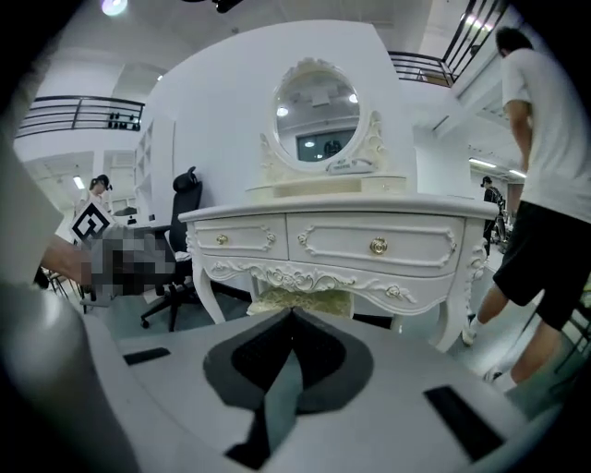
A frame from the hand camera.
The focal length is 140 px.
Q: Looking at this photo, what's the depth of the surface at (397, 259)? No need to be exact. Answer in a sentence.
A: The distance from the camera to the surface at (397, 259) comes out to 232 millimeters.
Q: The surface at (192, 190) or the surface at (318, 196): which one is farther away from the camera? Answer in a sentence.
A: Checking the surface at (192, 190) against the surface at (318, 196), the farther from the camera turns out to be the surface at (192, 190).
Q: For the log: distance between the surface at (322, 222) and the surface at (275, 184)? No need to be exact. Answer in a sentence.
A: The distance separating the surface at (322, 222) and the surface at (275, 184) is roughly 404 millimeters.
Q: How much further from the lens than the surface at (319, 221) is the surface at (275, 184)? No need to be exact. Answer in a sentence.
A: With the surface at (319, 221) set to zero depth, the surface at (275, 184) sits at 308 millimeters.
